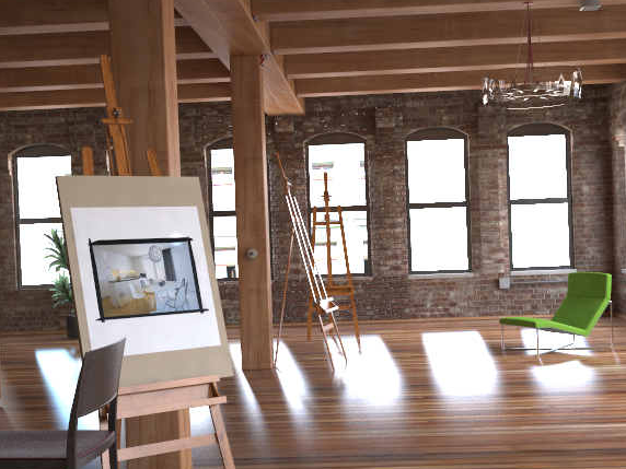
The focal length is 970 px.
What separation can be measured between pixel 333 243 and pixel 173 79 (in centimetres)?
926

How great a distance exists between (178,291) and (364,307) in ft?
32.9

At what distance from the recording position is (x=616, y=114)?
44.0 feet

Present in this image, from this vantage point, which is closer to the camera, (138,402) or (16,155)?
(138,402)

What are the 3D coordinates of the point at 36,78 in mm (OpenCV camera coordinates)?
(-3150, -1783, 11129)

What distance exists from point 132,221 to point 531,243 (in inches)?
422

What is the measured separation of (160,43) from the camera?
16.7 feet

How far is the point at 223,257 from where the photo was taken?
1454cm

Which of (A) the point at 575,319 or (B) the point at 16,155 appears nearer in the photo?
(A) the point at 575,319

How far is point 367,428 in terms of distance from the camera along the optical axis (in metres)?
6.34

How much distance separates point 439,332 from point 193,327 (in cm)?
840

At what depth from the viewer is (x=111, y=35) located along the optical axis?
5113mm

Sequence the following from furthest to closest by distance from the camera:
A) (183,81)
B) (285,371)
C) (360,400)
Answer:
(183,81) > (285,371) > (360,400)

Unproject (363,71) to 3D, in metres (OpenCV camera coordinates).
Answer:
(0.57, -1.83, 10.93)

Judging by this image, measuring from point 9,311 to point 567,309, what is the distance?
27.7 ft

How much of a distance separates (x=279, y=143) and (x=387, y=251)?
7.37 feet

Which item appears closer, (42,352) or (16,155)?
(42,352)

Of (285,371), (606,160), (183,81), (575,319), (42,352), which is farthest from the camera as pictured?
(606,160)

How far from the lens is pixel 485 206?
1415cm

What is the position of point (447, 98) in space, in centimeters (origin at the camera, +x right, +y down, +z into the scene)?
(195, -198, 1415)

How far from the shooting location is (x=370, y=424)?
644 centimetres

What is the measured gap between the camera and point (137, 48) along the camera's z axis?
5.10 metres

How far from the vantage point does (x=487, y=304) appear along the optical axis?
1414 centimetres
